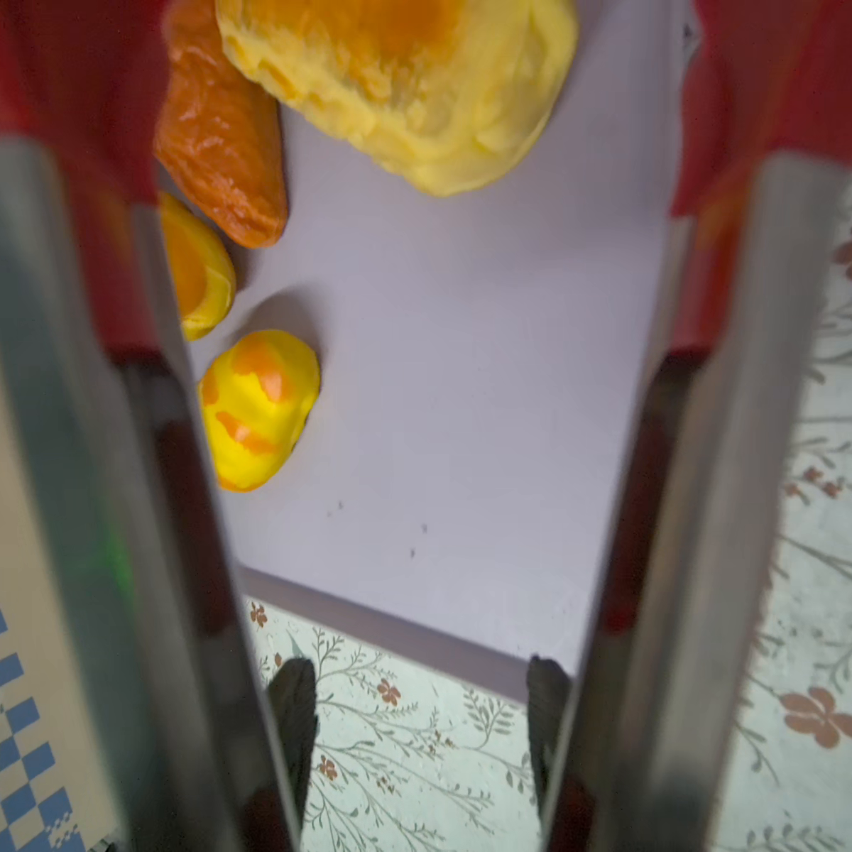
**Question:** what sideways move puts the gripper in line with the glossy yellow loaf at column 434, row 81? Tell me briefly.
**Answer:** Close to 0.5 centimeters right.

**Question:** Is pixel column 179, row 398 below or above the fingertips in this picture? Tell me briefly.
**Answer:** In the picture, pixel column 179, row 398 is above the fingertips.

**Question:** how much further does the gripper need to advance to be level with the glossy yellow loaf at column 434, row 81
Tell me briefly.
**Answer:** It's 9.4 centimeters.

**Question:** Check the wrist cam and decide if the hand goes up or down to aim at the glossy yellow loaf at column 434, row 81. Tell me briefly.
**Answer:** The answer is up.

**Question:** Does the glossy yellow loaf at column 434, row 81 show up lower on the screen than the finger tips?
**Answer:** No.

